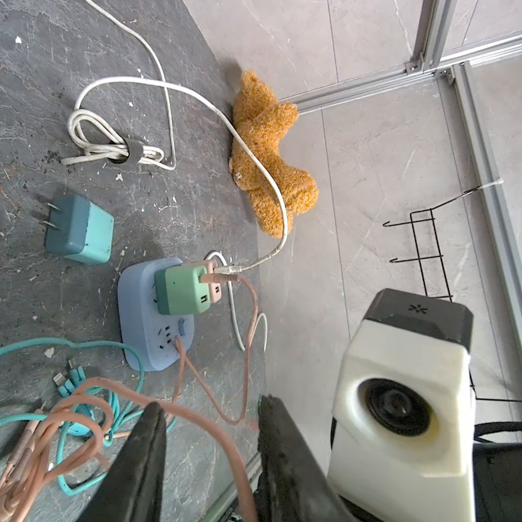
The blue power strip is how far from the camera (inches)? Reply in plain English.

The blue power strip appears at a camera distance of 12.1 in.

how wide would u say the green adapter located at (182, 294) is
Measure in inches. Reply in plain English.

Edge to edge, the green adapter located at (182, 294) spans 2.0 in.

